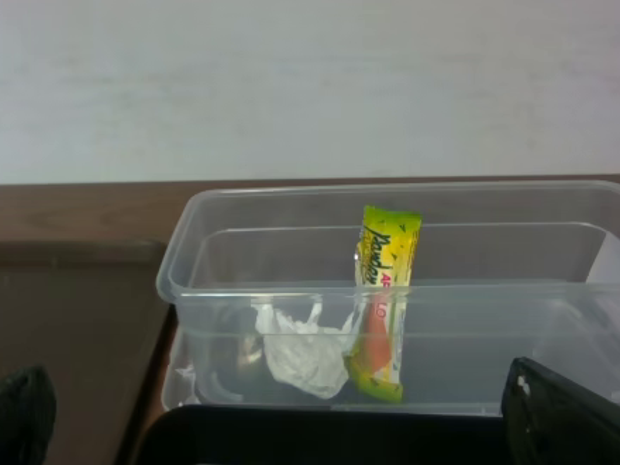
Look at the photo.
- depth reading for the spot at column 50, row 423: 9.2cm
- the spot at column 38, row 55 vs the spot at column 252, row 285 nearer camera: the spot at column 252, row 285
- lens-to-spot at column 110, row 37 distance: 52.6cm
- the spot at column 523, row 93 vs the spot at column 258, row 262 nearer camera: the spot at column 258, row 262
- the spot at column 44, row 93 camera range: 55.4cm
